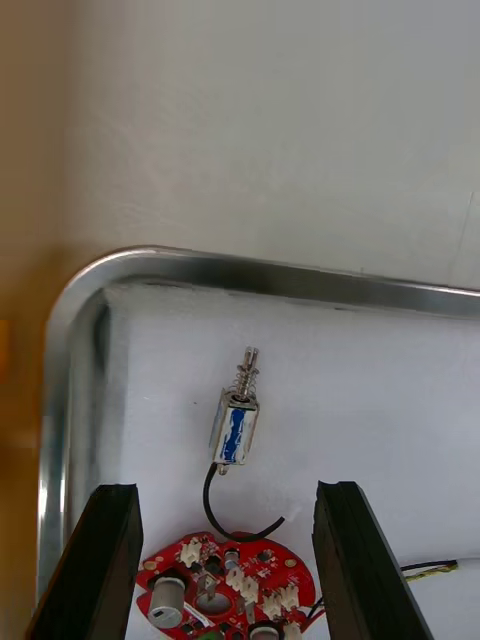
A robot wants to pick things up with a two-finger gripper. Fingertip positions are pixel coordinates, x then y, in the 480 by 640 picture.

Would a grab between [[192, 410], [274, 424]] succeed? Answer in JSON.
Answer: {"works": true}

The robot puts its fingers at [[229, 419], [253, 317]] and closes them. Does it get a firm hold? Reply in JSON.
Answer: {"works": false, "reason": "finger_hits_object"}

